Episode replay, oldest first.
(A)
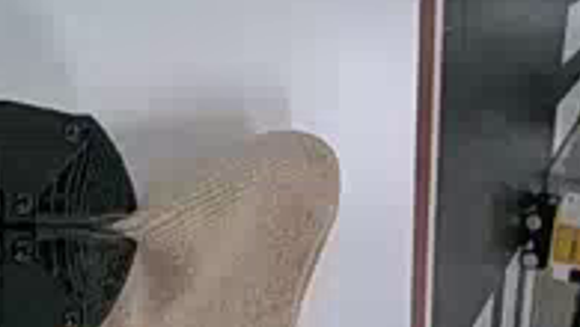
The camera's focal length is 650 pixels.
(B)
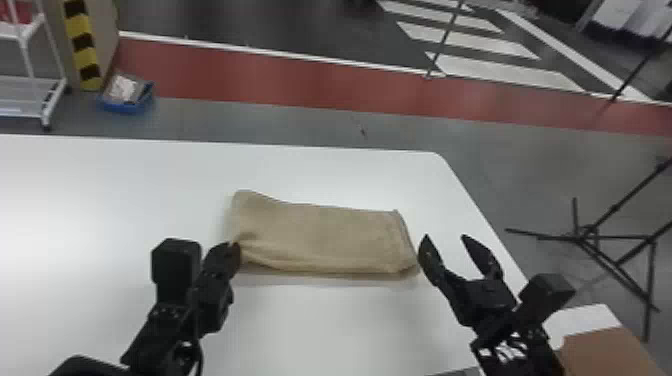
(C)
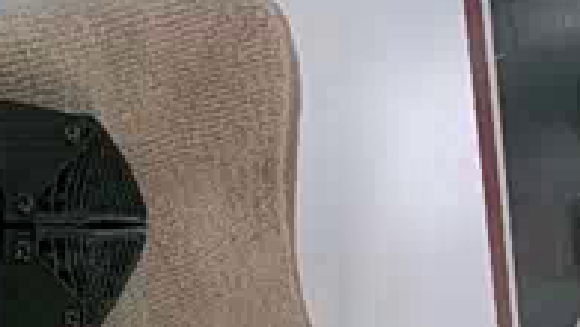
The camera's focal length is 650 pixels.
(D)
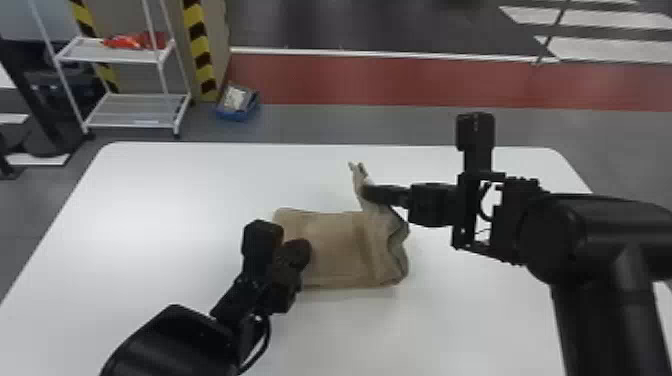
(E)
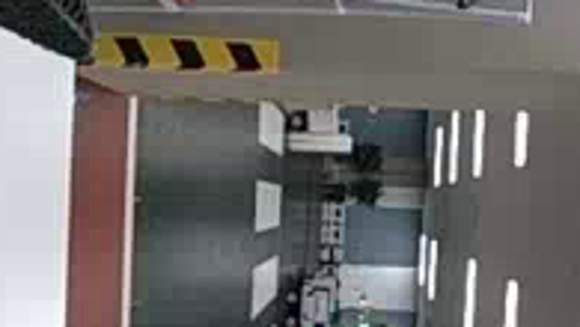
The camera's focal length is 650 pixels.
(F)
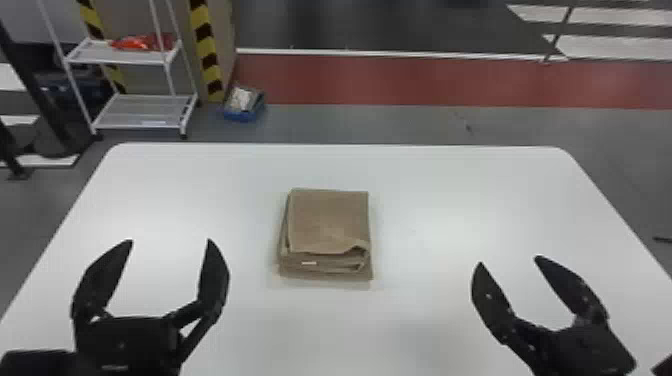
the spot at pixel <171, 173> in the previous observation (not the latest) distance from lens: 3.94 m
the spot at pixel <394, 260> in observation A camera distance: 0.52 m
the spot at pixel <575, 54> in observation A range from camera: 6.81 m
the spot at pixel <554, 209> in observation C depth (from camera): 3.54 m
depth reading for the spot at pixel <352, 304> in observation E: 11.14 m
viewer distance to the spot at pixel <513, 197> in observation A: 5.05 m
